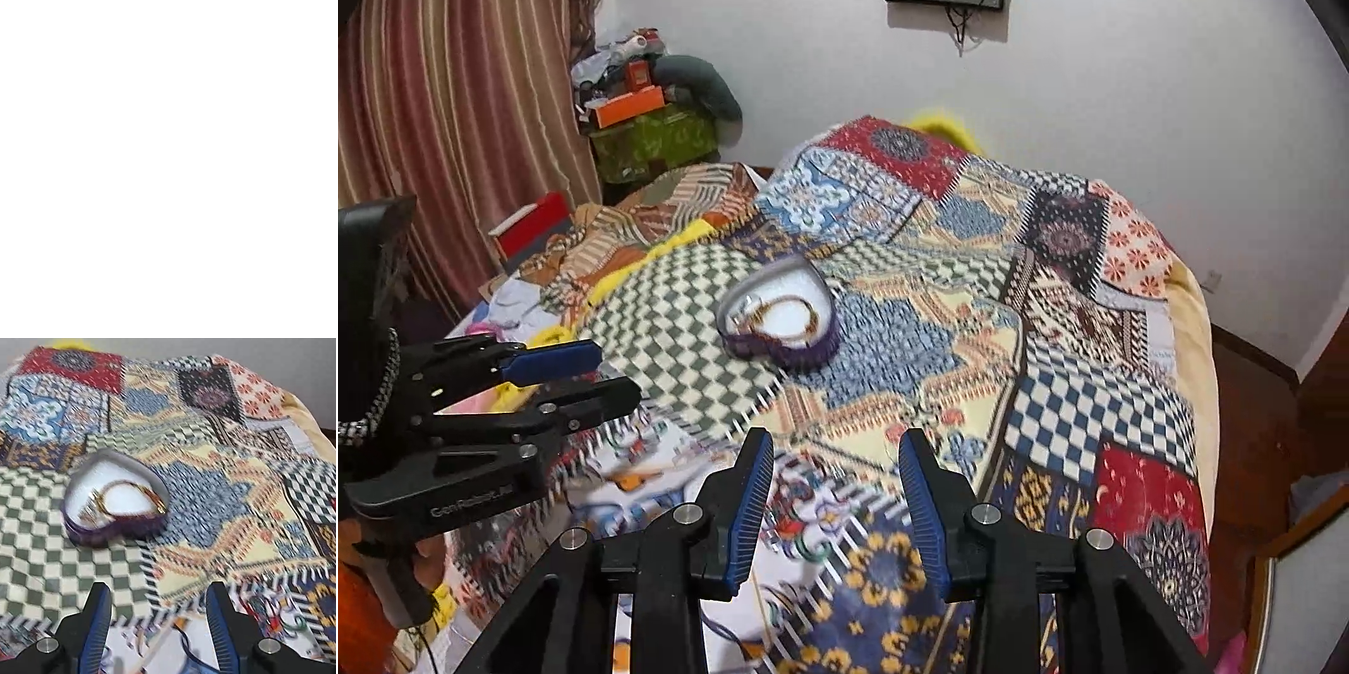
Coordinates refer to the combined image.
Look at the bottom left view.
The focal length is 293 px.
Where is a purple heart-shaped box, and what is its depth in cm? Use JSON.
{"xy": [110, 536], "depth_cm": 26.4}
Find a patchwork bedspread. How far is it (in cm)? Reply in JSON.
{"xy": [254, 476], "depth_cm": 32.3}
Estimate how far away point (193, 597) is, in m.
0.216
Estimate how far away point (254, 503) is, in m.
0.283
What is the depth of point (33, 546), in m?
0.247
